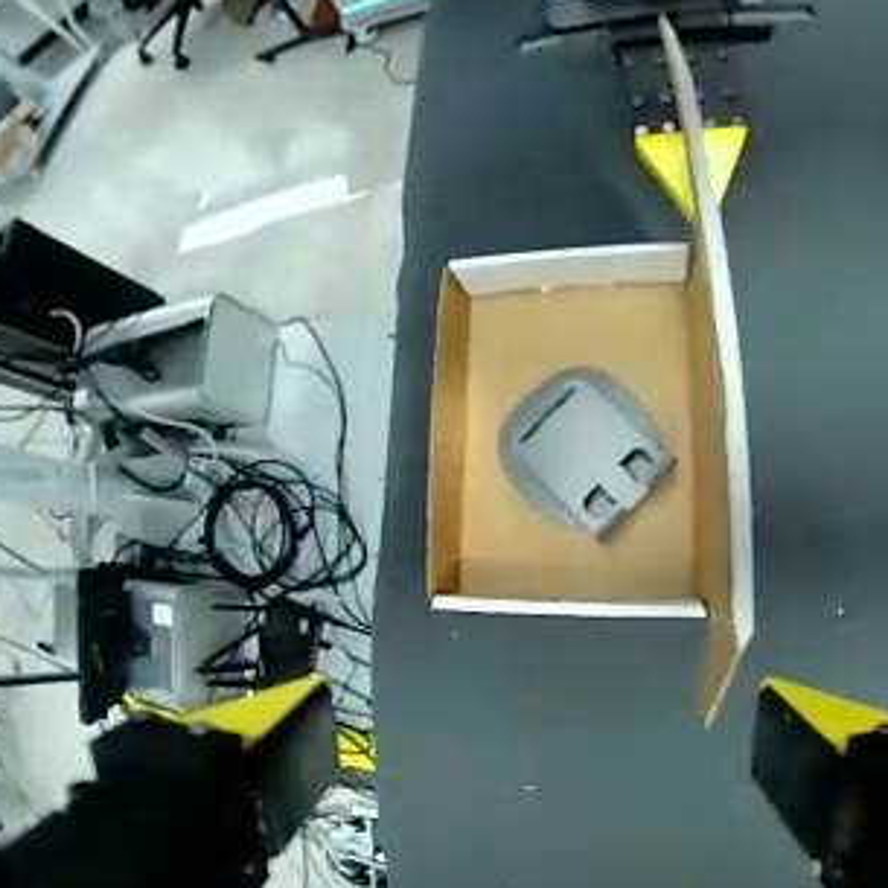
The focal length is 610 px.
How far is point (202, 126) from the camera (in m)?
1.625
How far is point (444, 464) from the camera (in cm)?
34.5
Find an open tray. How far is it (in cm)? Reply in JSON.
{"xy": [441, 438], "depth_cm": 34.4}
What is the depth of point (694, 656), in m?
0.322
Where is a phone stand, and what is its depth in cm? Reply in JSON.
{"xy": [589, 455], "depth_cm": 33.2}
